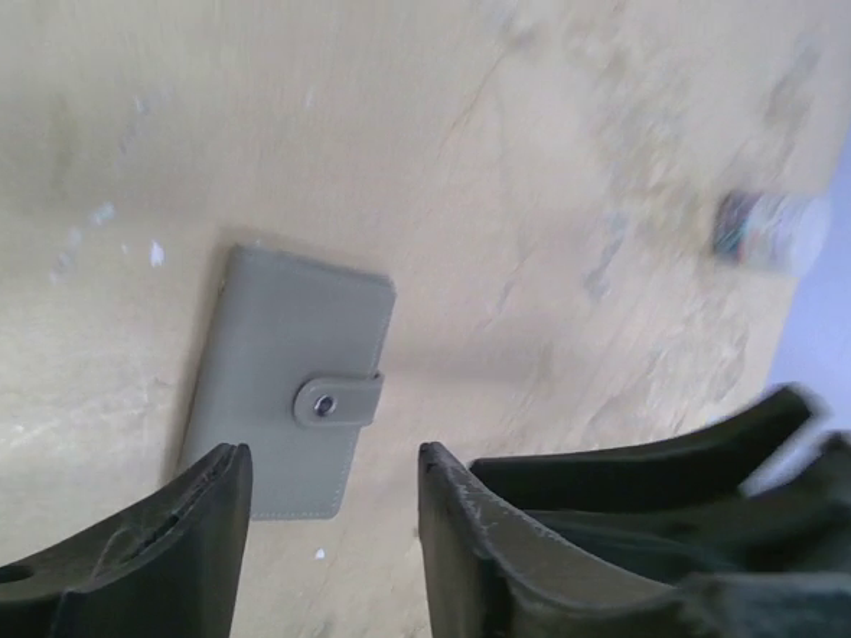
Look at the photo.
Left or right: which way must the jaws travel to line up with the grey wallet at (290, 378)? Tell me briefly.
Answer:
left
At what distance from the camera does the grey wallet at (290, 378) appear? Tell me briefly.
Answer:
About 24.7 centimetres.
